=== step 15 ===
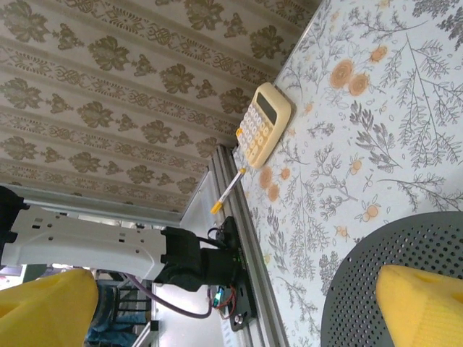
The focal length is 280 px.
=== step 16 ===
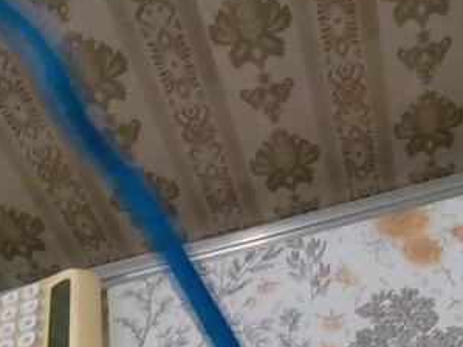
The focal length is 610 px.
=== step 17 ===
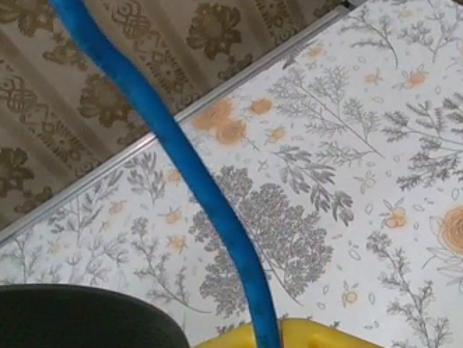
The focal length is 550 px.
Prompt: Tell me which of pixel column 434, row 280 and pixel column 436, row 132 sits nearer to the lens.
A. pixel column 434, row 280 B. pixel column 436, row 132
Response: A. pixel column 434, row 280

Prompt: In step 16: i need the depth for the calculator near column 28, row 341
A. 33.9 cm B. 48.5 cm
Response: B. 48.5 cm

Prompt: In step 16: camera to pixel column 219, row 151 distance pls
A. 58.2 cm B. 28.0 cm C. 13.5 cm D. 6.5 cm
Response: A. 58.2 cm

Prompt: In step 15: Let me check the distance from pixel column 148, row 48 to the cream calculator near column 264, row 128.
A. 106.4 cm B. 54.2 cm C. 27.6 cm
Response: C. 27.6 cm

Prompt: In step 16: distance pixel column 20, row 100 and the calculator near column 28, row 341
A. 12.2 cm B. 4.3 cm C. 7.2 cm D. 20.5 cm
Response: D. 20.5 cm

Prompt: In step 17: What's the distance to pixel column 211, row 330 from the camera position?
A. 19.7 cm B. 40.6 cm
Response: B. 40.6 cm

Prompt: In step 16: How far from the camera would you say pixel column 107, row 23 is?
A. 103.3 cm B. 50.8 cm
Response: B. 50.8 cm

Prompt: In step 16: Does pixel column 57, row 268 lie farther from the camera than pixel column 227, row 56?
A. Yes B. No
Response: A. Yes

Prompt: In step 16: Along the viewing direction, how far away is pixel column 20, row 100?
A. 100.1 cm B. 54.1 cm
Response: B. 54.1 cm

